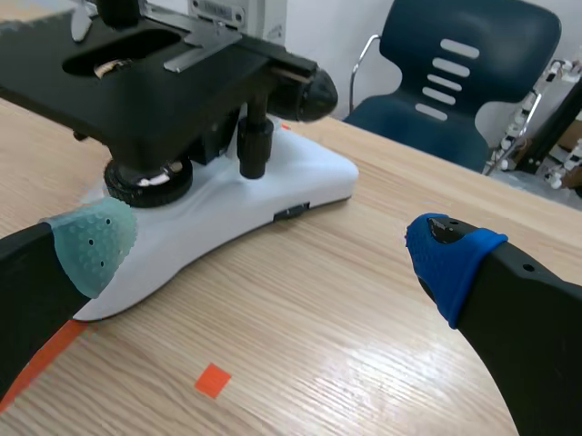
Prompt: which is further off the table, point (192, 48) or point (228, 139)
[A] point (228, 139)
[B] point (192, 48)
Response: [B] point (192, 48)

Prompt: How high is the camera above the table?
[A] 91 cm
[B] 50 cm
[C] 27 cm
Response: [C] 27 cm

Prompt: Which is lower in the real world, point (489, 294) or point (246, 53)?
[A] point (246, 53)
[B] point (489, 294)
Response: [A] point (246, 53)

